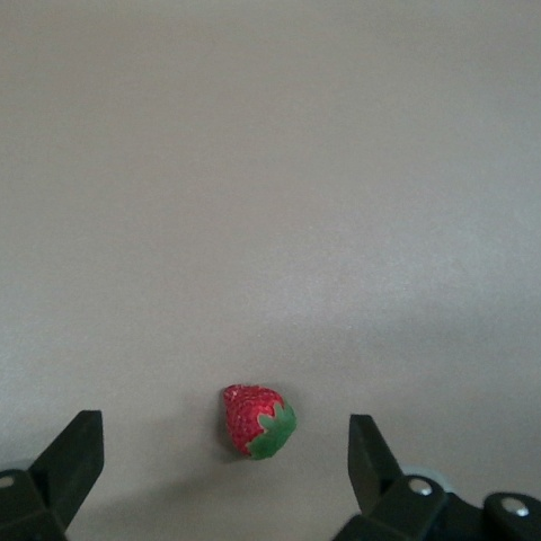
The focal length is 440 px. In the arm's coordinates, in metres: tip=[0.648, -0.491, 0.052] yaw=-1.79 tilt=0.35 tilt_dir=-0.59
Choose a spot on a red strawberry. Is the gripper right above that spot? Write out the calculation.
Red strawberry: at (262, 422)
Spot straight below the gripper: (219, 426)
Error right in the image: about 0.018 m
Error up in the image: about 0.004 m
Image right, in the arm's axes = (cos(yaw), sin(yaw)) = (cos(-1.79), sin(-1.79)) = (-0.217, -0.976)
Image up, in the arm's axes = (-sin(yaw), cos(yaw)) = (0.976, -0.217)
Move = error right * image right + error up * image up = 0.018 * (-0.217, -0.976) + 0.004 * (0.976, -0.217) = (0.000, -0.018) m
New position = tip + move = (0.648, -0.491) + (0.000, -0.018) = (0.648, -0.509) m
Distance to move = sqrt(0.000^2 + (-0.018)^2) = 0.018 m
Lined up (within 0.02 m)? 0.018 < 0.02, so yes
